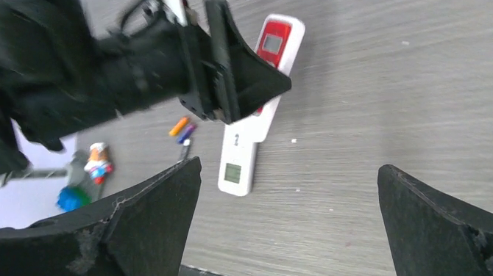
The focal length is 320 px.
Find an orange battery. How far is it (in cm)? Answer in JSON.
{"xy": [185, 120], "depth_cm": 51.0}
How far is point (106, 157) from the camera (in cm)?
62.8
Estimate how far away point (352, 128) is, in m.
0.366
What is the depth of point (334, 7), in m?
0.387
